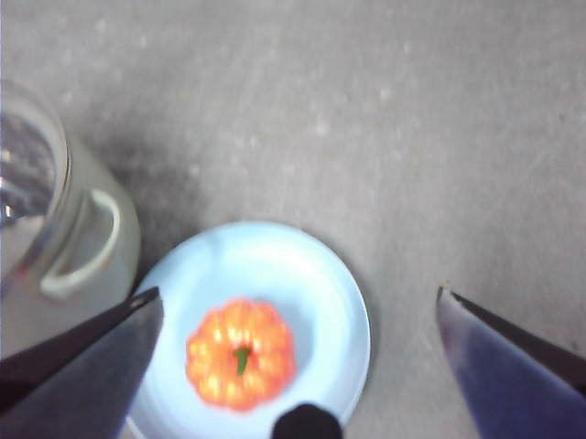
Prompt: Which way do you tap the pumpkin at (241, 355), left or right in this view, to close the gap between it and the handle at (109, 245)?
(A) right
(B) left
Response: B

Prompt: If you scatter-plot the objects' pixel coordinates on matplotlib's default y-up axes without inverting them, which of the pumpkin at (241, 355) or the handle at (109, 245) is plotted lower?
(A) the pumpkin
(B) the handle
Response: B

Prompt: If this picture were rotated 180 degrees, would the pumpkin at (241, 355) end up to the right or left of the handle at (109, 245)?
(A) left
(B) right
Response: A

